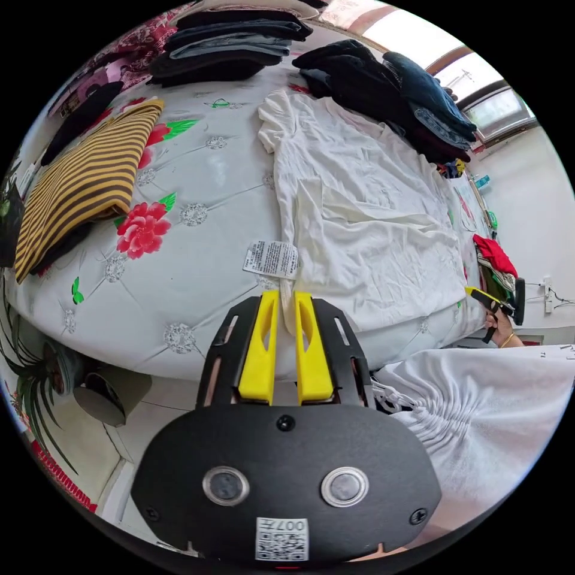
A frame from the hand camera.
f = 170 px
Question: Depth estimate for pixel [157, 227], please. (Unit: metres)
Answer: 0.175 metres

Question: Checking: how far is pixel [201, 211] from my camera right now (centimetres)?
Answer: 19.5 centimetres

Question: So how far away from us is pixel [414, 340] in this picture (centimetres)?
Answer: 27.9 centimetres

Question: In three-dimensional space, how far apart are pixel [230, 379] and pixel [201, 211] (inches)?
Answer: 8.6 inches

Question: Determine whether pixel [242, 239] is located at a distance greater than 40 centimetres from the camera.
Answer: Nope

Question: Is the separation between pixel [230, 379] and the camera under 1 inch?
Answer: Nope

